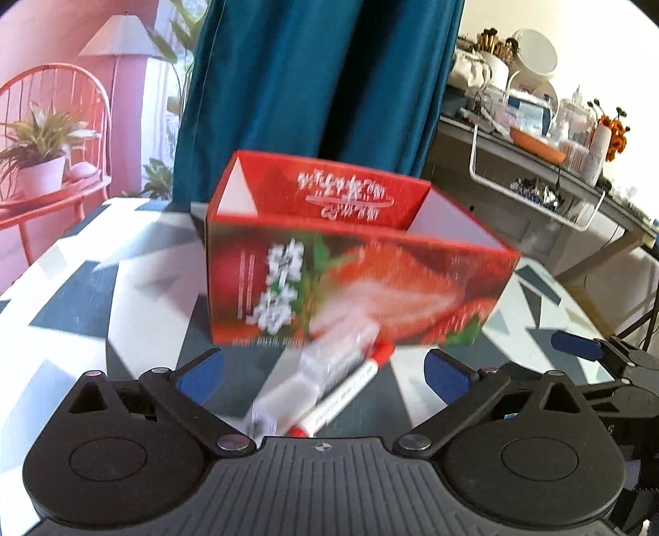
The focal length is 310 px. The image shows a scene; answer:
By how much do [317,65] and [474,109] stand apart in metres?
0.537

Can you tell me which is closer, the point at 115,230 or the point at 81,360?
the point at 81,360

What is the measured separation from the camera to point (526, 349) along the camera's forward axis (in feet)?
1.162

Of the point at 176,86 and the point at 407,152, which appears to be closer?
the point at 407,152

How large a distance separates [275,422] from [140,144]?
89.4 centimetres

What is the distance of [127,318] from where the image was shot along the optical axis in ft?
0.868

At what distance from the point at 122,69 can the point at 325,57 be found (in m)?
0.628

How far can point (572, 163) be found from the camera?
20.80 inches

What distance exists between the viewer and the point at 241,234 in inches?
8.39

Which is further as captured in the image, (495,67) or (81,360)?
(495,67)

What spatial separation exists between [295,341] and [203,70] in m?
0.424

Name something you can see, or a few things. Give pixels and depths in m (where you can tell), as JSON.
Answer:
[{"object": "patterned tablecloth", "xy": [74, 297], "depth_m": 0.265}, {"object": "open-topped red carton", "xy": [354, 289], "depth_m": 0.257}, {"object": "white marker", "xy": [346, 396], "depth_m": 0.235}, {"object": "clear-wrapped packet", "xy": [325, 371]}]

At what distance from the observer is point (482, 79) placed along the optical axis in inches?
21.85

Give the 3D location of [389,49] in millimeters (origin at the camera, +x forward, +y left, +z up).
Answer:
(403, -108, 385)

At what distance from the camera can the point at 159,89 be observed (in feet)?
2.213

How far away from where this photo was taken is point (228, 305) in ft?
0.807

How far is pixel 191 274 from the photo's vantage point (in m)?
0.344

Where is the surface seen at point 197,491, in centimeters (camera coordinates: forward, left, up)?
(4.2, 2.3, -3.9)
